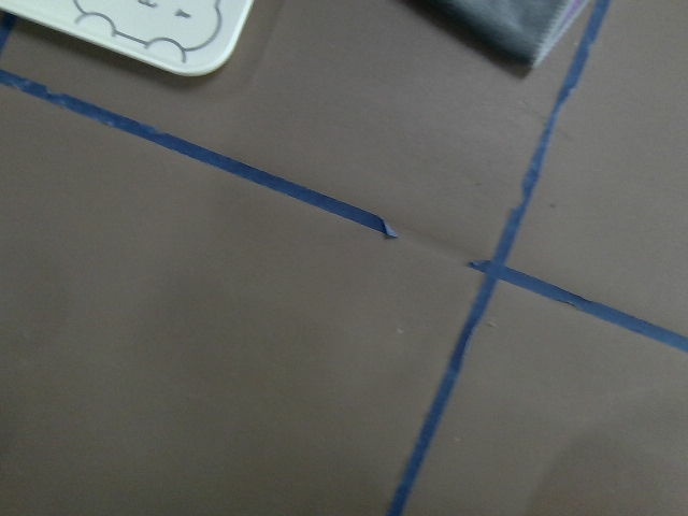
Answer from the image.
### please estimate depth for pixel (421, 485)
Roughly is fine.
14 inches from the camera.

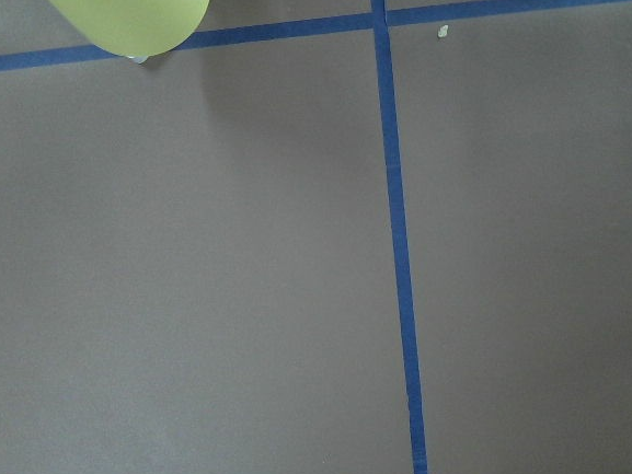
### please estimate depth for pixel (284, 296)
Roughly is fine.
14 inches from the camera.

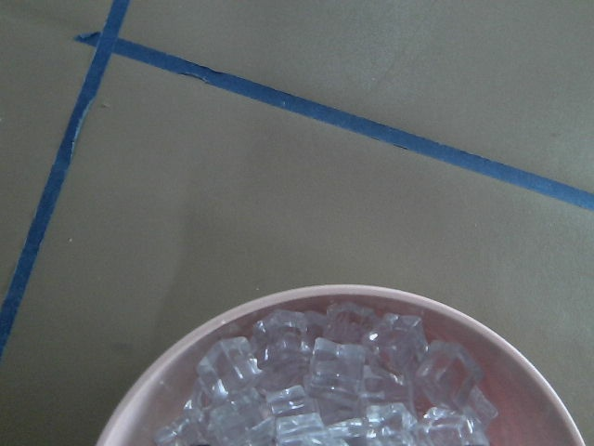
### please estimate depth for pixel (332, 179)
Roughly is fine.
10 inches from the camera.

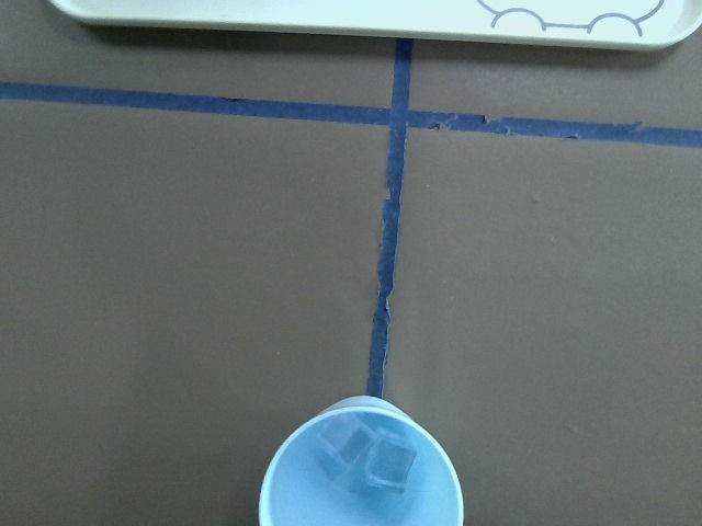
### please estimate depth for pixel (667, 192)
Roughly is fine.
11 inches from the camera.

